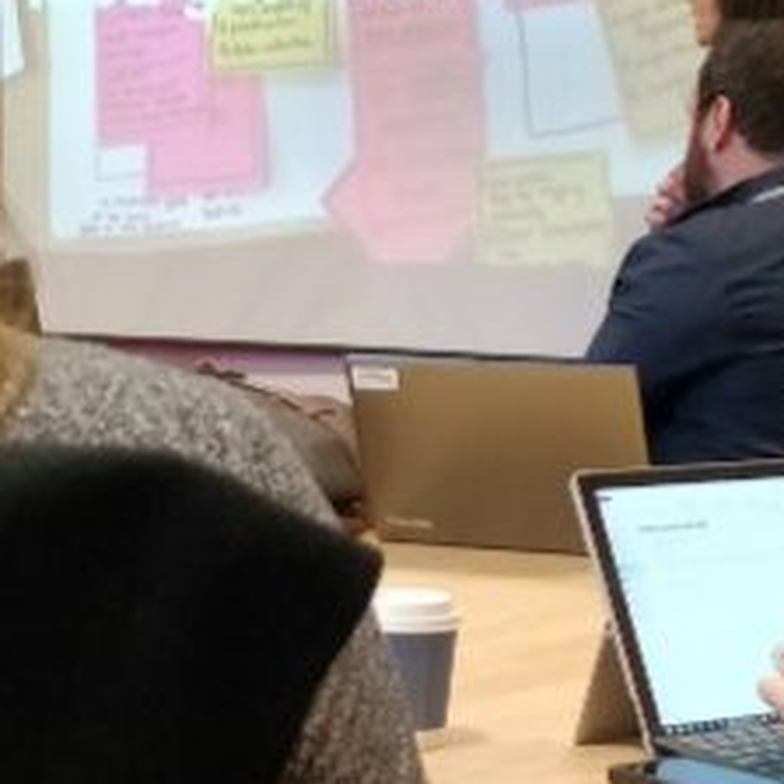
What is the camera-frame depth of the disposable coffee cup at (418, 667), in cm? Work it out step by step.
Edges: (398, 586), (444, 729)
True size across the view ~ 10.3 cm
Size in the image = sqrt((444 - 398)**2 + (729 - 586)**2) = 150 px
Focal length ~ 2550 px
Depth = focal length * true size / size in the image = 2550 * 10.3 / 150 = 175.1 cm
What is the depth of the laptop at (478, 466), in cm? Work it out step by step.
Edges: (357, 451), (648, 459)
True size across the view ~ 28.7 cm
Size in the image = sqrt((648 - 357)**2 + (459 - 451)**2) = 291 px
Depth = focal length * true size / size in the image = 2550 * 28.7 / 291 = 251.5 cm
